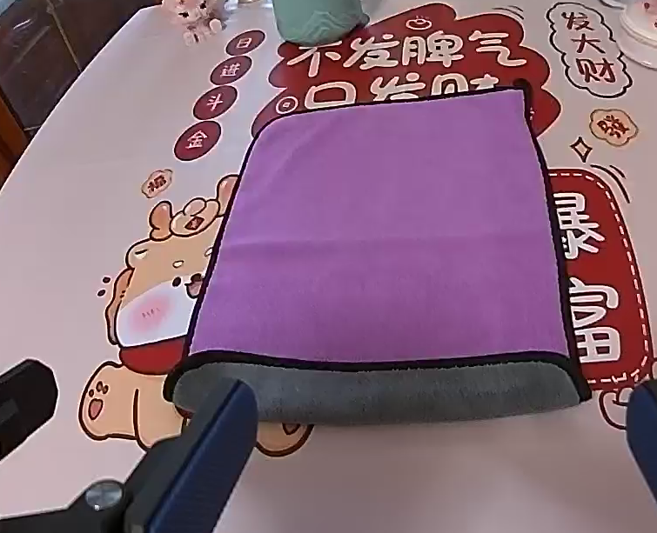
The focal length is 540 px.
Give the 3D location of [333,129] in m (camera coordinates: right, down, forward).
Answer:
(0.003, -0.138, 0.526)

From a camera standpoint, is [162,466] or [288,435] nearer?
[162,466]

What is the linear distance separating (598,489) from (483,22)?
565mm

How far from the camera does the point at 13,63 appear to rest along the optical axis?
1119mm

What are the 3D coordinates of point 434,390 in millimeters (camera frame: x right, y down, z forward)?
(68, 83, 341)

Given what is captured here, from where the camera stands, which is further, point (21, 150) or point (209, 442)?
point (21, 150)

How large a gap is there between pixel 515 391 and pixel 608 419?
68 mm

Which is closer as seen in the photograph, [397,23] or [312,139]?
[312,139]

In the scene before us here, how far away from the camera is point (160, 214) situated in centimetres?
51.8

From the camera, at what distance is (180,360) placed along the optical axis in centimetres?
38.0

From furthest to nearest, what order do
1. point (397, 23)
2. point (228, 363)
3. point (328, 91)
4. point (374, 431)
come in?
point (397, 23), point (328, 91), point (228, 363), point (374, 431)

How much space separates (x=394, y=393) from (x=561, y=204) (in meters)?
0.218

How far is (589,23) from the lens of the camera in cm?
57.2

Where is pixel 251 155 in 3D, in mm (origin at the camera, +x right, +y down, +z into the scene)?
(-81, -111, 529)

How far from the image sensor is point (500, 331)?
1.187 feet

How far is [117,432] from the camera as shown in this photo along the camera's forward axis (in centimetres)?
38.9

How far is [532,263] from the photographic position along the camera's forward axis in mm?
387

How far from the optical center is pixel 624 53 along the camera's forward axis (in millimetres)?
523

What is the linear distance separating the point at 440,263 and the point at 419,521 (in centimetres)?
19.5

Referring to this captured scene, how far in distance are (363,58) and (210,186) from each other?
24.5cm

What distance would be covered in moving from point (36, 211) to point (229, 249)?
0.988ft

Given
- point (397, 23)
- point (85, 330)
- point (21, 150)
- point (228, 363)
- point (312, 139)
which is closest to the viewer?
point (228, 363)

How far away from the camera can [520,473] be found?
305mm
